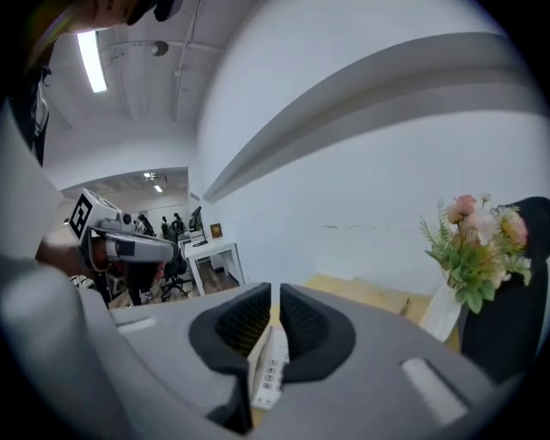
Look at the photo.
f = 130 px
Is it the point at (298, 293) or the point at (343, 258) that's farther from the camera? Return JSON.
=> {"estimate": "point at (343, 258)"}
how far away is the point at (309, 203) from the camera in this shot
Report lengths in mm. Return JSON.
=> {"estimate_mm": 643}
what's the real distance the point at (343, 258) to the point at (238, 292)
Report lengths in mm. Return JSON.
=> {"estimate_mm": 580}
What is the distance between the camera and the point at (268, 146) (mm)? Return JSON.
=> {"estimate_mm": 771}
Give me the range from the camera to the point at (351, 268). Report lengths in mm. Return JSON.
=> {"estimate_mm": 516}
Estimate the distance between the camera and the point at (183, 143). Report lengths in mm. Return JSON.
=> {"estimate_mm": 2019}
